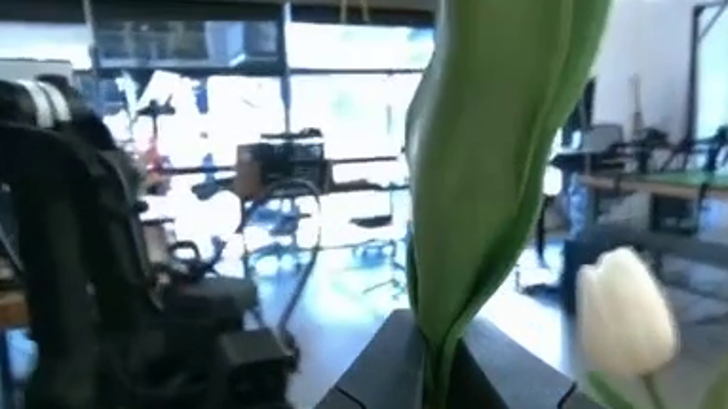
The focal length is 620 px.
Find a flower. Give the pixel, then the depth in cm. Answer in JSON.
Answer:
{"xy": [504, 109], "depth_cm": 8.8}

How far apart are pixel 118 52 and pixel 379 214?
2.375 meters

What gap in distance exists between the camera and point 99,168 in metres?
0.503

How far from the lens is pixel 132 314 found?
493 millimetres

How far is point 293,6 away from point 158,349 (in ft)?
15.885

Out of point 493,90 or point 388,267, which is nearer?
point 493,90

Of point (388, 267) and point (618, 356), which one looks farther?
point (388, 267)

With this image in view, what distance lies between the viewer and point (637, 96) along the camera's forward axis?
4.382 m

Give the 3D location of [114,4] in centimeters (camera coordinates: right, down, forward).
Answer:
(-187.5, -150.3, 478.1)

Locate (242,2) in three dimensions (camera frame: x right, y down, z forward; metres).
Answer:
(-0.947, -1.573, 4.939)

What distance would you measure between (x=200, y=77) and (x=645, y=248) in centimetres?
345.0

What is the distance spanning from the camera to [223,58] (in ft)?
16.200

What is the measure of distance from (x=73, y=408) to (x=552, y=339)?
3.141 m

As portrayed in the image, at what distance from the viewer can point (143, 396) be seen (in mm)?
463

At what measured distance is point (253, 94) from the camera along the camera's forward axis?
4964mm

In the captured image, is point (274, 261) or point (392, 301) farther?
point (274, 261)

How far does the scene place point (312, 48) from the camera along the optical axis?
16.633 ft

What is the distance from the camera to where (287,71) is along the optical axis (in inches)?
197.63
